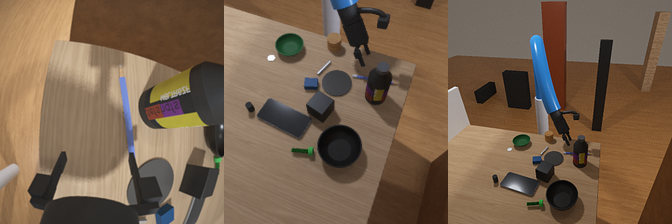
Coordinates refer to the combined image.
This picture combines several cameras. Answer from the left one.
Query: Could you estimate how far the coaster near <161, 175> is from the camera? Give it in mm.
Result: 165 millimetres
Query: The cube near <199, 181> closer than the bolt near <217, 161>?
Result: yes
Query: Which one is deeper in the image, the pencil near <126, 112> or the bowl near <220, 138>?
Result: the bowl
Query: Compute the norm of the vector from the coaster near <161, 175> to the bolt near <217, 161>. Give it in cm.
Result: 20.0 centimetres
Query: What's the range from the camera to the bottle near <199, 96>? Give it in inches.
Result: 3.3 inches
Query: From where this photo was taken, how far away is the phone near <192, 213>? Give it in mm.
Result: 182 millimetres
